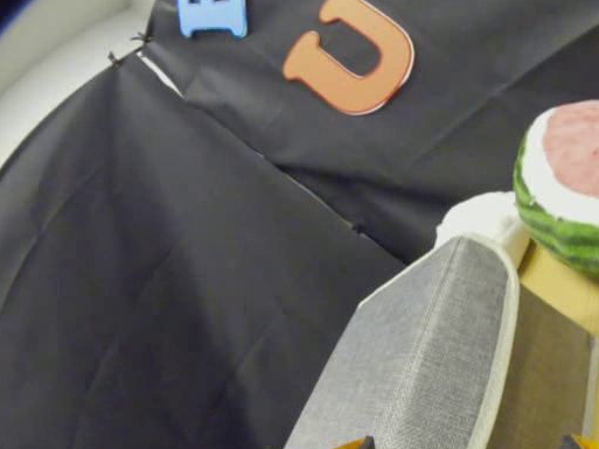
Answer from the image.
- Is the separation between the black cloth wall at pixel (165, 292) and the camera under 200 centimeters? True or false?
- true
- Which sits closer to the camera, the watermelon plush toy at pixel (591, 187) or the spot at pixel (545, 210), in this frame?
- the watermelon plush toy at pixel (591, 187)
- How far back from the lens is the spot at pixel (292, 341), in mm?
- 1018 millimeters
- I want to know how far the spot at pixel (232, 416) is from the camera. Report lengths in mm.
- 961 millimeters
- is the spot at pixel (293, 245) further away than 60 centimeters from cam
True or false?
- true
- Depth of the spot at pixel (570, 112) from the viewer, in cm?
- 34.4 centimeters
